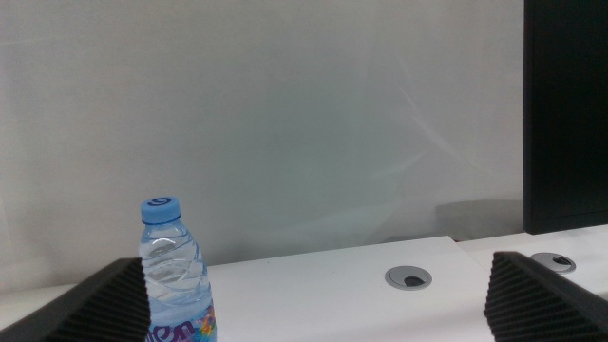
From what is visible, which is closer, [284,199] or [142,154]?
[142,154]

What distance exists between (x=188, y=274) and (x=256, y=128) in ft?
0.906

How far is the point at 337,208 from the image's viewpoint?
0.646 metres

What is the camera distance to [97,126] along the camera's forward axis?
0.548m

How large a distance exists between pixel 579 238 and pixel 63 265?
73.9cm

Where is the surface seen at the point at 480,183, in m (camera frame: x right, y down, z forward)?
(0.281, 0.022, 0.689)

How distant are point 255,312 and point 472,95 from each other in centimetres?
43.8

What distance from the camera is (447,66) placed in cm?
62.0

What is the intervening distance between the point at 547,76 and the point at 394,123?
24.4cm

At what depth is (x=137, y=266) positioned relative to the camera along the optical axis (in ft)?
0.364

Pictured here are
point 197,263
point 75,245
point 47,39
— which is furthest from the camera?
point 75,245

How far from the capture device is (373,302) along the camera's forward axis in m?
0.488

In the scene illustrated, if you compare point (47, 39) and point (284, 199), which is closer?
point (47, 39)

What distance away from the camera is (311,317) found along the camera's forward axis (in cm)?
46.3

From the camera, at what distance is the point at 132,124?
0.556 m

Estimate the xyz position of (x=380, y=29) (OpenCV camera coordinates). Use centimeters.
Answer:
(10.3, -19.0, 58.3)

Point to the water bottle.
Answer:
(176,275)

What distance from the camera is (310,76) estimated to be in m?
0.581
